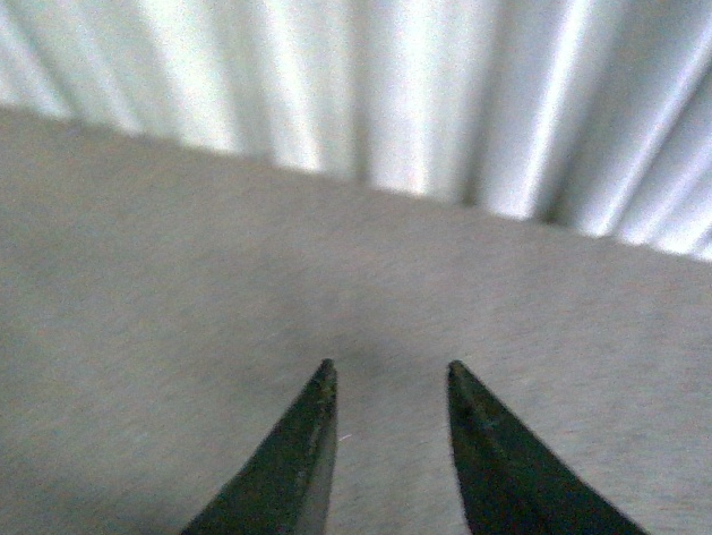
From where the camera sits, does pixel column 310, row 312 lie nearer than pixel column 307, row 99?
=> yep
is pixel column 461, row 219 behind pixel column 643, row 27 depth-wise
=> yep
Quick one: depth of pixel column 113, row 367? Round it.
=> 16 in
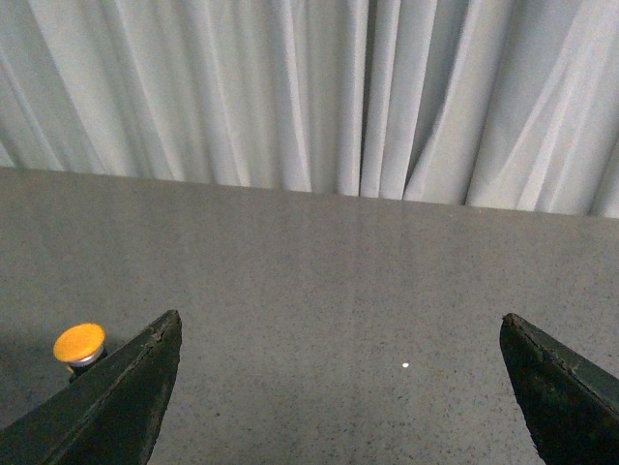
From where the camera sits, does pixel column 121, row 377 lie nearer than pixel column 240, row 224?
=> yep
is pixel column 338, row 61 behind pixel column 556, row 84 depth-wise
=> yep
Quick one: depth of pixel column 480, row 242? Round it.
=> 22 in
